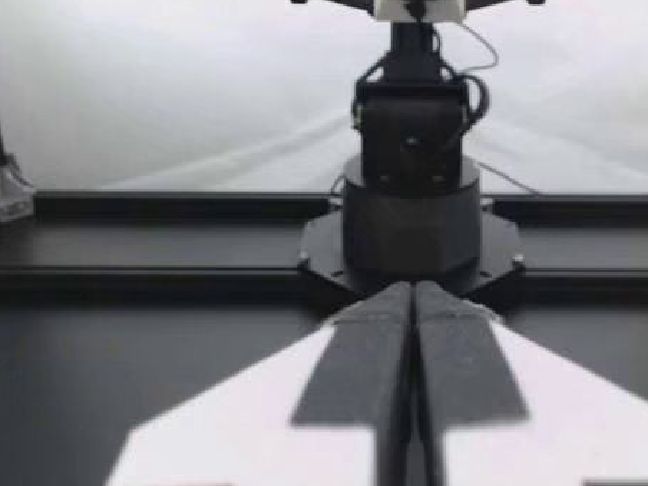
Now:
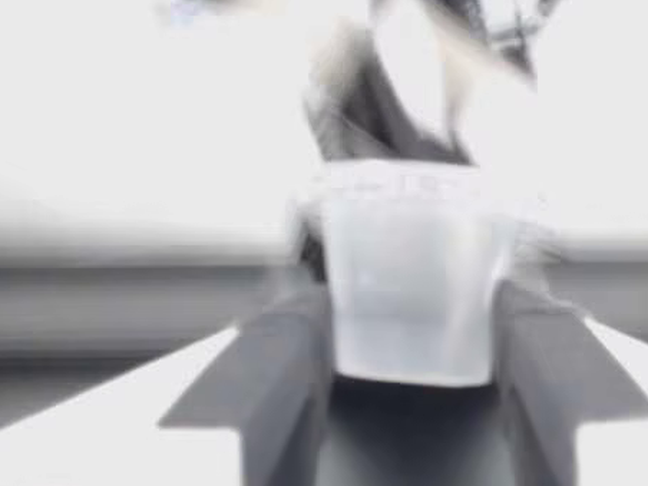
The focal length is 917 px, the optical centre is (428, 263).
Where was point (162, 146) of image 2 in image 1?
[194, 92]
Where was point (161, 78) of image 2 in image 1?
[194, 35]
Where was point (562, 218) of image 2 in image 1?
[531, 158]
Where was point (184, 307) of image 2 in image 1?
[223, 235]
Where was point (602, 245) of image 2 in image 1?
[564, 181]
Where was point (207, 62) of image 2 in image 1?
[233, 22]
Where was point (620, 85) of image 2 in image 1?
[582, 49]
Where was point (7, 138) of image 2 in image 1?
[62, 84]
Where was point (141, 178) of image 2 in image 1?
[175, 119]
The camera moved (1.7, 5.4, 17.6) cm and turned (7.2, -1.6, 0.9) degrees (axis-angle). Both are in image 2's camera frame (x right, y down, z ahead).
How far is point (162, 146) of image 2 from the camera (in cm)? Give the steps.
Match in image 1: (194, 92)
Lens distortion: small
Corrected for the turn = (194, 92) rotated by (-7.2, 1.6, -0.9) degrees = (223, 213)
Shift in y = 213 − 146 = 67 px
Pixels from centre = 213 − 263 = -50 px
Depth = (focal length × move down − pixels from centre × move ahead) / shift = (917 × 5.4 − (-50) × 17.6) / 67 = (4951.8 − (-880)) / 67 = 5831.8 / 67 = 87.0 cm
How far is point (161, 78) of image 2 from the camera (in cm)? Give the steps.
Match in image 1: (194, 35)
Lens distortion: small
Corrected for the turn = (194, 35) rotated by (-7.2, 1.6, -0.9) degrees = (223, 159)
Shift in y = 159 − 78 = 81 px
Pixels from centre = 159 − 263 = -104 px
Depth = (focal length × move down − pixels from centre × move ahead) / shift = (917 × 5.4 − (-104) × 17.6) / 81 = (4951.8 − (-1830.4)) / 81 = 6782.2 / 81 = 83.7 cm
